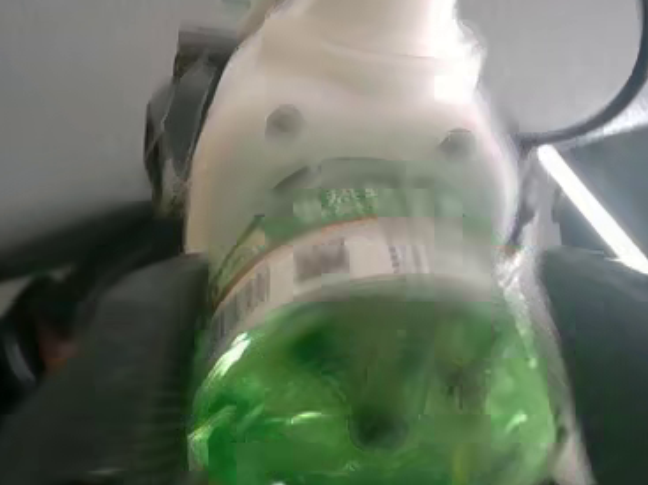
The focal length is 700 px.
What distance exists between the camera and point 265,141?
104mm

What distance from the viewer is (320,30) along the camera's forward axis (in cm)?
10.8

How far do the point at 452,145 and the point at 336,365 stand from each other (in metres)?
0.040

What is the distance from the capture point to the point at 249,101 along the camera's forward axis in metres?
0.104

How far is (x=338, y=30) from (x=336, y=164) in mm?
22

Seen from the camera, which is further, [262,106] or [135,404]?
[262,106]

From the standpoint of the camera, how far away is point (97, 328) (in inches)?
3.21

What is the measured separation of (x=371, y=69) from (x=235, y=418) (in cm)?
5.4

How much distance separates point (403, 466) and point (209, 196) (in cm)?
4.9

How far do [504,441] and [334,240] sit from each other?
0.033m

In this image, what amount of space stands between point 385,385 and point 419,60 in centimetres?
5.0

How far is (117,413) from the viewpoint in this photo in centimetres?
6.7

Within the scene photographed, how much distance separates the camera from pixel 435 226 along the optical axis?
0.090m

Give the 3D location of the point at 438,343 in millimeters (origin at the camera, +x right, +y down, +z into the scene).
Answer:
(13, 12, 83)

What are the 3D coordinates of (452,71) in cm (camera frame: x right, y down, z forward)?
(2.0, -2.7, 10.9)

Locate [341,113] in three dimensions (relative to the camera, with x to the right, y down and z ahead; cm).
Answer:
(0.2, -1.9, 10.3)

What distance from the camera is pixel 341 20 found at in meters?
0.107

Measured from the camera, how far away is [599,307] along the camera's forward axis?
3.16 inches

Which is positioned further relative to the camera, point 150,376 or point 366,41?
point 366,41

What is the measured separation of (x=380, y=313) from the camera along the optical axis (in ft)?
0.262
